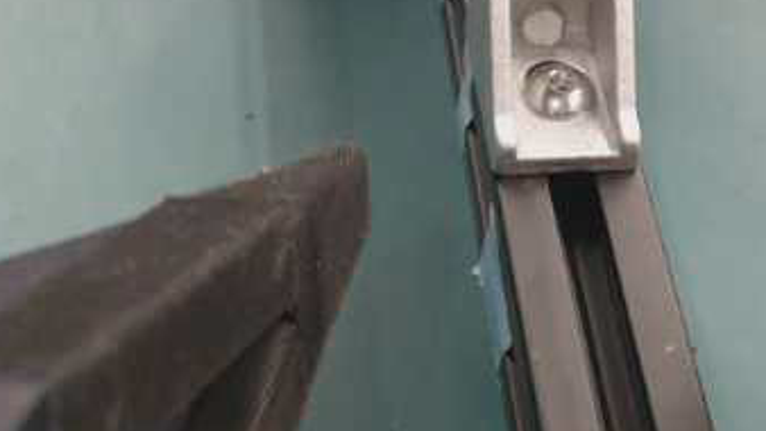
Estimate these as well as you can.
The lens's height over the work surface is 17.1 centimetres.
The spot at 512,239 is 3.5 centimetres above the work surface.
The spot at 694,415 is 3.6 centimetres above the work surface.
